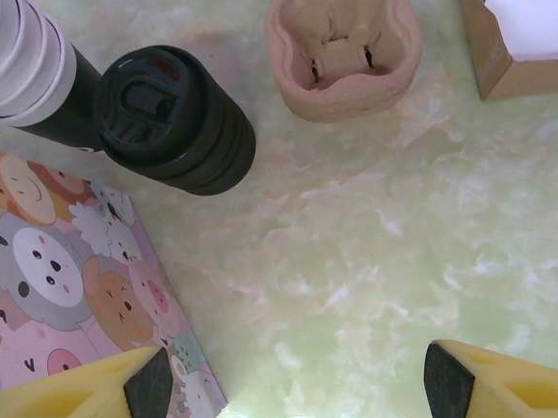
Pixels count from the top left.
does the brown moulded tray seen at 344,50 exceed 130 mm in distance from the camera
Yes
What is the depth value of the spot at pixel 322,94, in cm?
About 25.8 cm
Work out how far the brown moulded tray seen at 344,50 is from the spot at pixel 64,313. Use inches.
About 10.7 in
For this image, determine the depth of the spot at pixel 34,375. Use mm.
About 164 mm
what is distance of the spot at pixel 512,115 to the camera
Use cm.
About 30.5 cm
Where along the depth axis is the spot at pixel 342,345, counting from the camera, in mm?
About 298 mm
